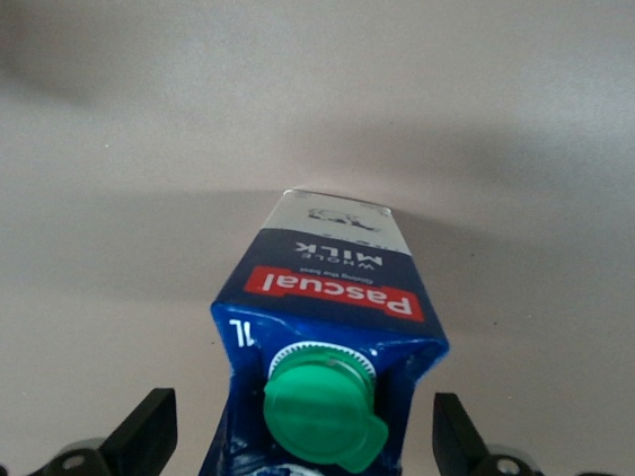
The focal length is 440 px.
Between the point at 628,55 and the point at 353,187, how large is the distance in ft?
0.62

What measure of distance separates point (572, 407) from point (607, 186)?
0.18 metres

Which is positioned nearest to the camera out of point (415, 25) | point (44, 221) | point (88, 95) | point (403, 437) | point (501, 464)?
point (501, 464)

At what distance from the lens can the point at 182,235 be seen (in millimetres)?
315

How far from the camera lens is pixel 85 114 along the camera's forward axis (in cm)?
29.4

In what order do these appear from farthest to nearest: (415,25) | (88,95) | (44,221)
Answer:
(44,221), (88,95), (415,25)

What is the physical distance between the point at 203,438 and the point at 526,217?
310 mm

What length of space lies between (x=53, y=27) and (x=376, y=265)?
0.845 ft

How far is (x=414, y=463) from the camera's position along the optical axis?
0.36m

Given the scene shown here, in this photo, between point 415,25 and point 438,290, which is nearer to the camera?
point 415,25

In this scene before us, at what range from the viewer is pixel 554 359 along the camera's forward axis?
1.081 feet

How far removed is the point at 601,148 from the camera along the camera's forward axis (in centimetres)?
28.4

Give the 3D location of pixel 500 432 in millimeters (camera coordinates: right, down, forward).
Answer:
(152, 161, 350)

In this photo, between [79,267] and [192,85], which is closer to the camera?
[192,85]

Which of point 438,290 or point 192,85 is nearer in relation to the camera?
point 192,85

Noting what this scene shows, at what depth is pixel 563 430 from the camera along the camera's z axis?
1.140 ft

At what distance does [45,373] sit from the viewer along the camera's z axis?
0.35 meters

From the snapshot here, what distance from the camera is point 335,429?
116 millimetres

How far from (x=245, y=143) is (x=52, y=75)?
13.0cm

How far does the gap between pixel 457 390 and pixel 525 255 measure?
0.396 feet

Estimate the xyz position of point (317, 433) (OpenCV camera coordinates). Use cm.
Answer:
(0.0, 5.3, 11.7)

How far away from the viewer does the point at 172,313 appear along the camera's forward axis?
0.33 m

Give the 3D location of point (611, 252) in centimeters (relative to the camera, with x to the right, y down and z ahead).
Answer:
(21.1, 1.0, 30.4)
